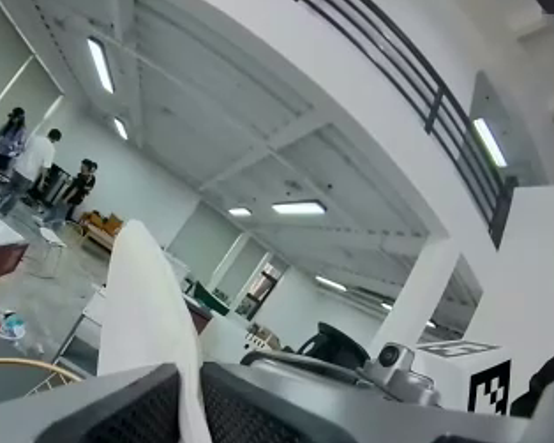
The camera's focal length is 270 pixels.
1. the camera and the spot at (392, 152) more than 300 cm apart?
no
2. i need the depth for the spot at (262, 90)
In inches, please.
approximately 93.2 in
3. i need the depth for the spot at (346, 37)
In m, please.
approximately 2.033 m
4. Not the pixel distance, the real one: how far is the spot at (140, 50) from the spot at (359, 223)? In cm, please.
approximately 354.2 cm
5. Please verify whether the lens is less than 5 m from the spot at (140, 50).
yes
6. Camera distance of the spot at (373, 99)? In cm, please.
approximately 185.2 cm
